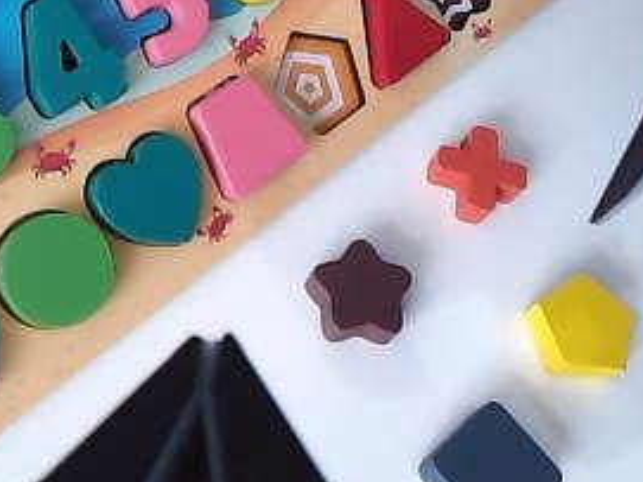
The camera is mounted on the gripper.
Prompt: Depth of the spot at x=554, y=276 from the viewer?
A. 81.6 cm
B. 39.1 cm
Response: B

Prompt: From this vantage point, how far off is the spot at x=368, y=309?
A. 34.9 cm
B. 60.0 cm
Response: A

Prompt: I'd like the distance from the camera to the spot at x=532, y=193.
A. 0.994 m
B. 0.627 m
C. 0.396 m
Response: C

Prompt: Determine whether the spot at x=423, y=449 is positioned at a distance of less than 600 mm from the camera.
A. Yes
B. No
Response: A

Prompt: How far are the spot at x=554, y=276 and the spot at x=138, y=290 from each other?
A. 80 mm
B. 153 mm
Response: B

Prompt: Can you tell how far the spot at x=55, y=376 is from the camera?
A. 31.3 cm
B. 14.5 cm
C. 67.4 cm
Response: A

